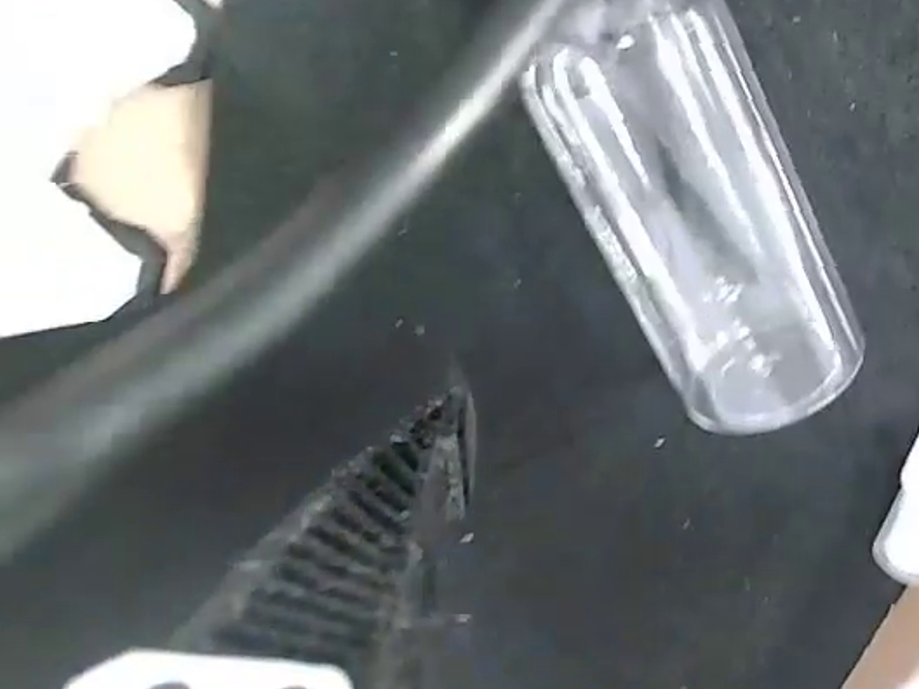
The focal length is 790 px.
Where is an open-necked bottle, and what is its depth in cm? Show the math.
Position in the image: (697, 200)
Endpoints: (595, 235), (781, 142)
Apparent size = √((781 - 595)² + (235 - 142)²) = 208 px
Physical size ≈ 4.8 cm
Depth = focal length × physical size / apparent size = 790 × 4.8 / 208 = 18.2 cm
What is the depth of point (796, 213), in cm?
18.9
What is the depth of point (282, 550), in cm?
9.4
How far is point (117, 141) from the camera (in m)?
0.17
